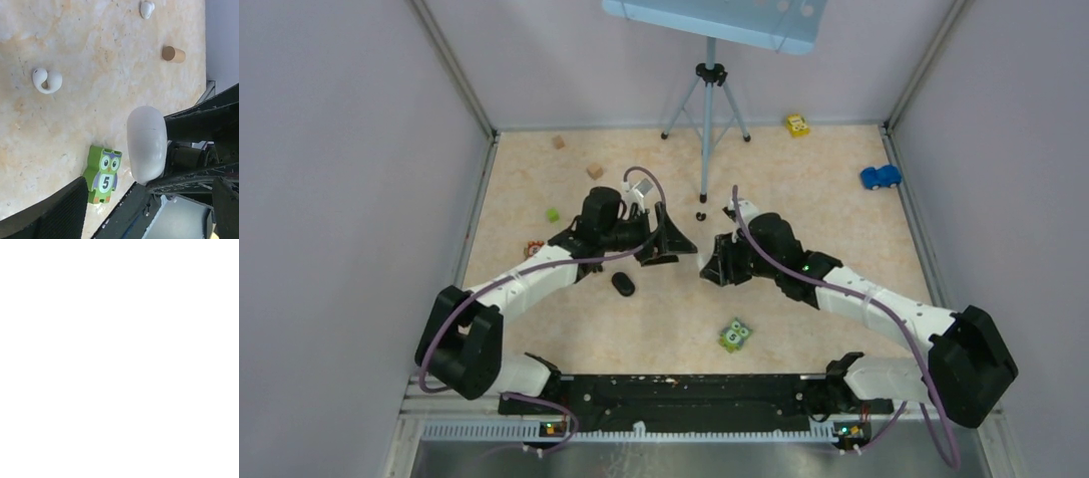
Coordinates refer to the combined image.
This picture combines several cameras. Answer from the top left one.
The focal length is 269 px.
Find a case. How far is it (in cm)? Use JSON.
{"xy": [146, 145], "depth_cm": 16.0}
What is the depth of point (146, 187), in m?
0.186
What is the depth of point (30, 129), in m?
0.249
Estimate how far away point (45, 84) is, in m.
0.253
